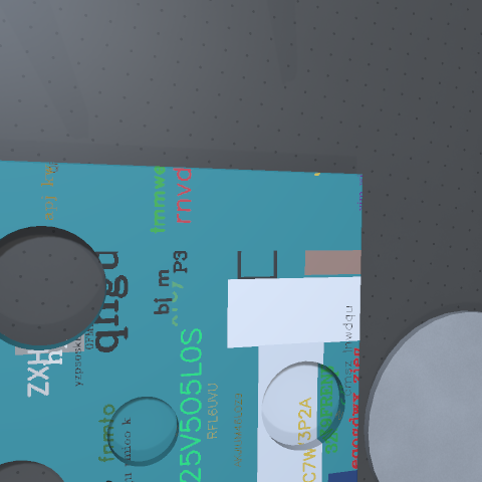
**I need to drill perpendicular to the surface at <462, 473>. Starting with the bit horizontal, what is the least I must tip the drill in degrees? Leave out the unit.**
90

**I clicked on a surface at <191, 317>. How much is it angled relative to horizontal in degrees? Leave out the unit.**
0

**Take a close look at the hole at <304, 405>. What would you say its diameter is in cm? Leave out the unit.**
4

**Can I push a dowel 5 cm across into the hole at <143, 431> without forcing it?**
no

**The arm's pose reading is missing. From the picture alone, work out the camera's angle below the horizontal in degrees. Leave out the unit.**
74

